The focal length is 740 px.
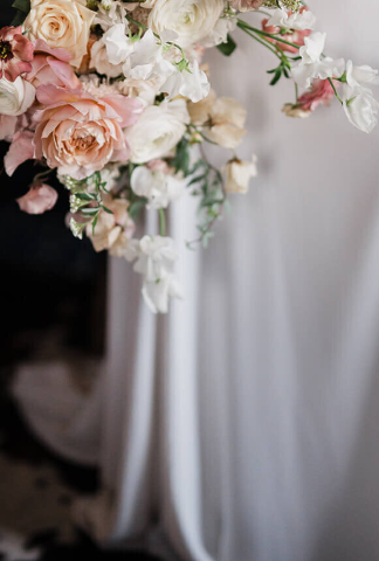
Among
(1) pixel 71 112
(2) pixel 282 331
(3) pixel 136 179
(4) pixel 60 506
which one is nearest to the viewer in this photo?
(1) pixel 71 112

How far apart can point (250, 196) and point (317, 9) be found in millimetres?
287

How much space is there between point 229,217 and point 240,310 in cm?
15

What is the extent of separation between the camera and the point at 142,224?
47.1 inches

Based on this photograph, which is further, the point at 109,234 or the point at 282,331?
the point at 282,331

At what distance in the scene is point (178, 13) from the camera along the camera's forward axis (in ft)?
2.75

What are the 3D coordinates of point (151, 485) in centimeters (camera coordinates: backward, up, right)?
(-136, -37, -7)

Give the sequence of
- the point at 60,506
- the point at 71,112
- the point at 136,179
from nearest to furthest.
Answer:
the point at 71,112, the point at 136,179, the point at 60,506

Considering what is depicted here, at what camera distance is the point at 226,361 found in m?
1.22

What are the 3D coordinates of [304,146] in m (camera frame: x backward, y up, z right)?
(-1.07, 0.20, 0.17)

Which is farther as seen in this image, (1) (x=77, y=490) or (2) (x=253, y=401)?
(1) (x=77, y=490)

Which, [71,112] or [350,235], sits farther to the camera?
[350,235]

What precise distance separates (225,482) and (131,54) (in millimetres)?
756

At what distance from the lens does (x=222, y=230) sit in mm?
1152

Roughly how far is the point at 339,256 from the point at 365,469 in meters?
0.35

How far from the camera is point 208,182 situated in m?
1.12

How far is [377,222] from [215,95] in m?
0.29

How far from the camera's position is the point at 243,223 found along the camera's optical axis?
1.13 metres

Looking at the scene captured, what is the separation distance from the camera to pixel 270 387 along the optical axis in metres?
1.20

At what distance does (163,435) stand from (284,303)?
0.31 meters

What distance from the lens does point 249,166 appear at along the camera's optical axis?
101 centimetres

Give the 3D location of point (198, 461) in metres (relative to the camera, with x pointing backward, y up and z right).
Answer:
(-1.28, -0.31, 0.02)

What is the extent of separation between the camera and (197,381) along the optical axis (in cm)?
125
